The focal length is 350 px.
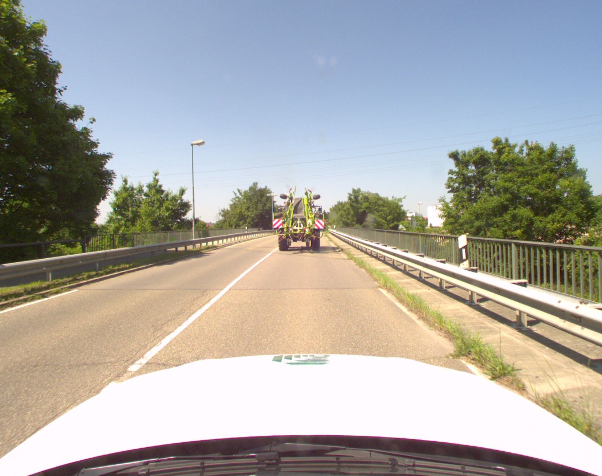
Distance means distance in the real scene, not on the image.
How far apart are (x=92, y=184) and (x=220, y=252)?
7054 mm

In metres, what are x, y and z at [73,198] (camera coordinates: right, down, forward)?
(-9.79, -1.66, 14.93)

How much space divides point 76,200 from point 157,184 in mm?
19091

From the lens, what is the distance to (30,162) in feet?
43.8

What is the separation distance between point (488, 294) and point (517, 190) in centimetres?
2846

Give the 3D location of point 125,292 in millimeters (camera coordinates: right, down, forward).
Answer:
(-4124, 1254, 8251)

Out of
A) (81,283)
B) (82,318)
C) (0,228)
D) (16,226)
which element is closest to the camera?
(82,318)

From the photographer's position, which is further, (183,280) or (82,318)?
(183,280)

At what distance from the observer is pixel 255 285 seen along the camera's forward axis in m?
8.85

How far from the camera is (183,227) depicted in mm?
34022

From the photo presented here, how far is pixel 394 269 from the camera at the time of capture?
34.6 feet

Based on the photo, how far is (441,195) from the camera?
34.8 meters

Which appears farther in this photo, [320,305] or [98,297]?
[98,297]

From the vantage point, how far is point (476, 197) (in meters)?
36.4

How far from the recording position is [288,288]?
8.36m

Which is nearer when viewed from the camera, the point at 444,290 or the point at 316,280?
the point at 444,290

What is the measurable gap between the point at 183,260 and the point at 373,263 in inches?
327

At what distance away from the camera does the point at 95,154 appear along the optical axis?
1743 centimetres

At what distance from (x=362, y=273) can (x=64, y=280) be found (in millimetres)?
8351

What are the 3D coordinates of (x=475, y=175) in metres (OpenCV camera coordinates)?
(15.65, -5.54, 31.63)

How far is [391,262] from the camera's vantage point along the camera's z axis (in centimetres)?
1221

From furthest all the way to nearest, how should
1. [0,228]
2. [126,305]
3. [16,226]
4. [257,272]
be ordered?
[16,226], [0,228], [257,272], [126,305]

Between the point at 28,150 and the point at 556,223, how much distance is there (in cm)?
2967
